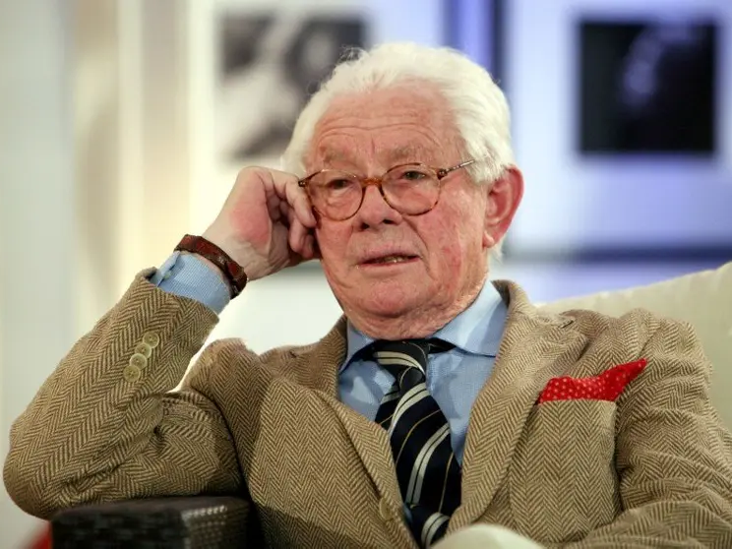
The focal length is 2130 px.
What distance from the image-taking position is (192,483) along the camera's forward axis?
4.00m

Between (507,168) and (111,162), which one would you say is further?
(111,162)

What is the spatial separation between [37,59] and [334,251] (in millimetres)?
3171

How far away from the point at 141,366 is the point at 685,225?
4.87m

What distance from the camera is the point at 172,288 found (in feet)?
13.0

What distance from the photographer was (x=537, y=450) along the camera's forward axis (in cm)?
375

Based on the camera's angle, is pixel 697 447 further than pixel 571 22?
No

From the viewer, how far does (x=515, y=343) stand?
4078mm

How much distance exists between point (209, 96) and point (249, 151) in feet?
0.84

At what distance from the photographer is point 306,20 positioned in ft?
26.8

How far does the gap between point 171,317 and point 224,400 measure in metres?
0.46

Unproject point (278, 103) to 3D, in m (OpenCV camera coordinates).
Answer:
(-0.33, -0.65, 8.16)

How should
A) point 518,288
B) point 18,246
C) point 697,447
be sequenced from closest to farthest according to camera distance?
1. point 697,447
2. point 518,288
3. point 18,246

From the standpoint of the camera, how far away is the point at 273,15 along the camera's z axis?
8164mm

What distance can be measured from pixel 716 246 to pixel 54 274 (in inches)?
106

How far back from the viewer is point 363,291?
4289 mm

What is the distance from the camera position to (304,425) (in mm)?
4016

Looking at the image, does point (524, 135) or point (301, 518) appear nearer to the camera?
point (301, 518)

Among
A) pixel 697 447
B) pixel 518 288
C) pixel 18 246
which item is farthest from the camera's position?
pixel 18 246

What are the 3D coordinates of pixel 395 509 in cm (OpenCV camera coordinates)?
(5, 41, 371)

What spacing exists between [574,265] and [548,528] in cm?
471

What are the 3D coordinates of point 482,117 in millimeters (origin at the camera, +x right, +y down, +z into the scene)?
(245, -330, 4485)

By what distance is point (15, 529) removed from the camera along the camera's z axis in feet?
23.1
